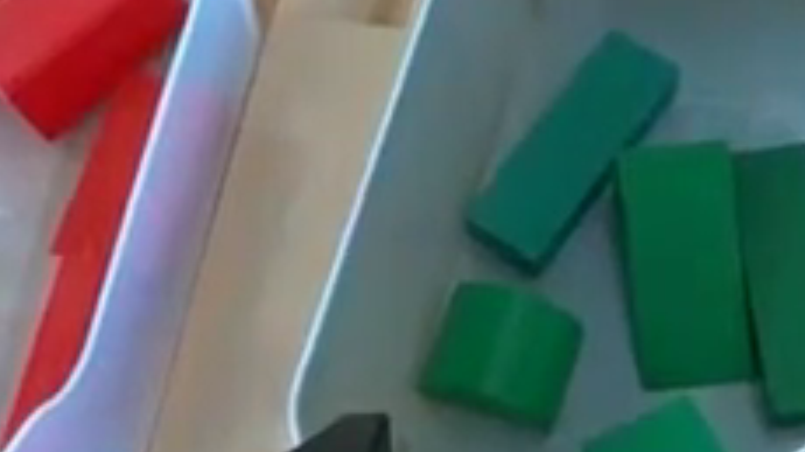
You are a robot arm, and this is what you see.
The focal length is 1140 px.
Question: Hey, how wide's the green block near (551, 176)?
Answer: 0.026 metres.

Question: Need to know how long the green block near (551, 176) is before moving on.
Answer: 0.074 metres.

